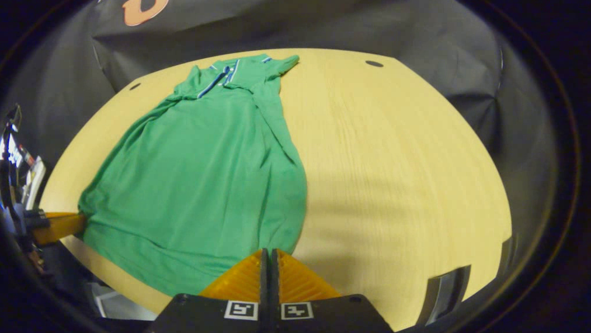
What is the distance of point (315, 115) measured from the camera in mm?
257

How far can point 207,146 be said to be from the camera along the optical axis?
21.8 centimetres

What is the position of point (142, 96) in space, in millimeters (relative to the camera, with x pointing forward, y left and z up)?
(370, 431, 242)

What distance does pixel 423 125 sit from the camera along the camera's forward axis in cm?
25.3

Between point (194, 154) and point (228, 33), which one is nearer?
point (194, 154)

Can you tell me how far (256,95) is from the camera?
286mm

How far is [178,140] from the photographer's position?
227 mm

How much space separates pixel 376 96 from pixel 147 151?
1.297 feet

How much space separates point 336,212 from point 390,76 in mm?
418

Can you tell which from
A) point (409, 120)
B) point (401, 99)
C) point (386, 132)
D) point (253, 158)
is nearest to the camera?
point (253, 158)

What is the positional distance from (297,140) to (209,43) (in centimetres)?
68.2

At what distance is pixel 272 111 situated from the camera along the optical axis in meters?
0.255

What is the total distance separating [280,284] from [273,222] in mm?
74

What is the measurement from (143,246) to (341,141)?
0.875 feet

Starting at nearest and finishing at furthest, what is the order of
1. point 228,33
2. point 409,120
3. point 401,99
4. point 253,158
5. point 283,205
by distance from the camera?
point 283,205 < point 253,158 < point 409,120 < point 401,99 < point 228,33

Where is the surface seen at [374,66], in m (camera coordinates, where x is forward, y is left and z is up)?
(0.416, -0.230, 0.312)

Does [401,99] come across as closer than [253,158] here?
No

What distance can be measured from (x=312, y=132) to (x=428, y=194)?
0.553ft

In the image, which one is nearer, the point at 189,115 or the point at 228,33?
the point at 189,115

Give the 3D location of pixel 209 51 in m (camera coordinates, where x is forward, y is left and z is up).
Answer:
(0.560, 0.324, 0.538)

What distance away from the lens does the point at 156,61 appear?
55.2 cm

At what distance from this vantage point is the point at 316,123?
24.5 cm

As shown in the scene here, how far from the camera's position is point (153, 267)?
0.384 ft
